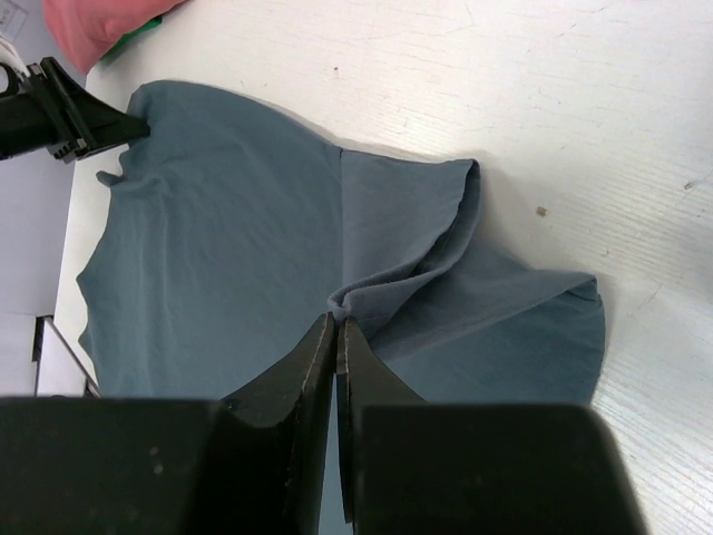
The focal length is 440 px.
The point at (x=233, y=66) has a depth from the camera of 44.3 centimeters.
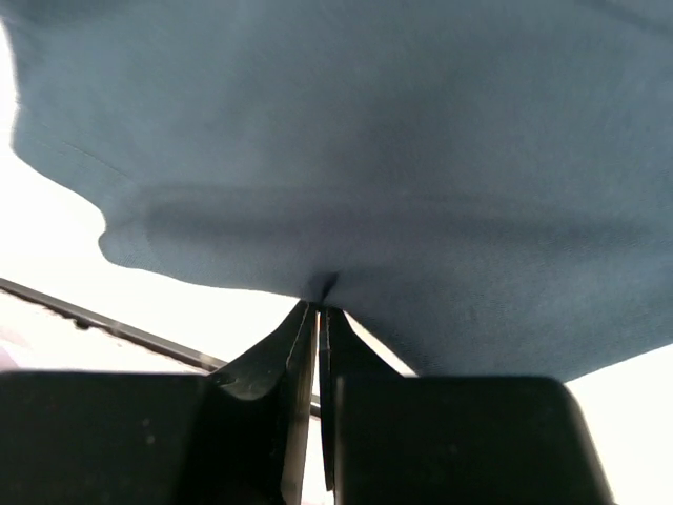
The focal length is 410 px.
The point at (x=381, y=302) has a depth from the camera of 15.7 centimeters.
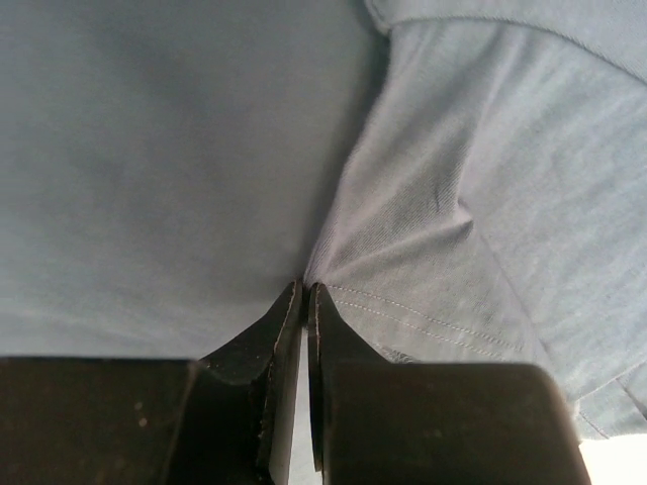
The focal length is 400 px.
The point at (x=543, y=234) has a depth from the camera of 15.7 centimeters.
